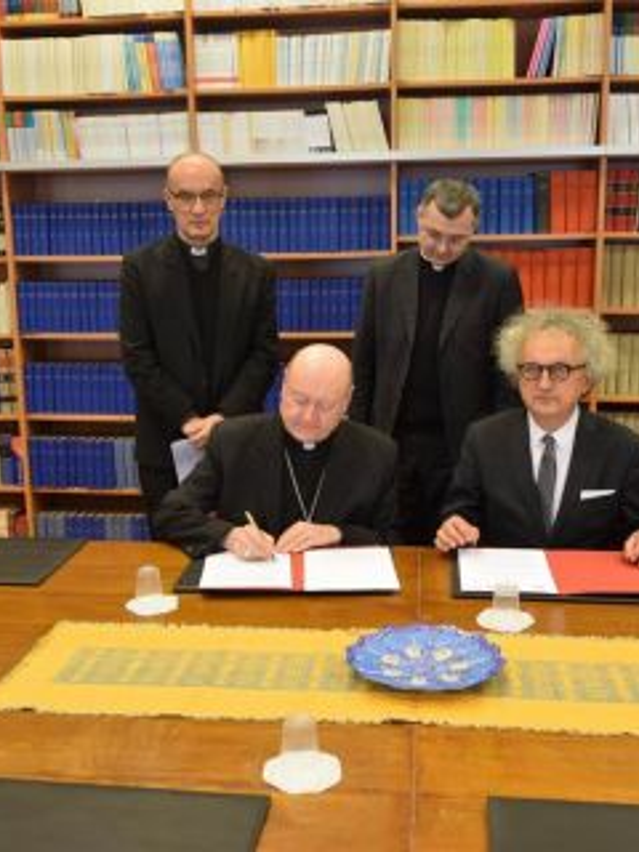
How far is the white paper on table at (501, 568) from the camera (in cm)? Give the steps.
Opposite edges: (456, 570), (551, 572)
Real span ≈ 20.9 cm
Span in pixels = sqrt((551 - 456)^2 + (572 - 570)^2) = 95 px
Focal length ≈ 1000 px
Distance = focal length * real span / span in pixels = 1000 * 20.9 / 95 = 220.0 cm
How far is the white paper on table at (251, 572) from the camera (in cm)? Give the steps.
Opposite edges: (201, 571), (291, 572)
Real span ≈ 19.5 cm
Span in pixels = sqrt((291 - 201)^2 + (572 - 571)^2) = 90 px
Distance = focal length * real span / span in pixels = 1000 * 19.5 / 90 = 216.7 cm
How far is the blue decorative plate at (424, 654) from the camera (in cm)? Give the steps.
Opposite edges: (345, 657), (502, 657)
Real span ≈ 26.5 cm
Span in pixels = 502 - 345 = 157 px
Distance = focal length * real span / span in pixels = 1000 * 26.5 / 157 = 168.8 cm
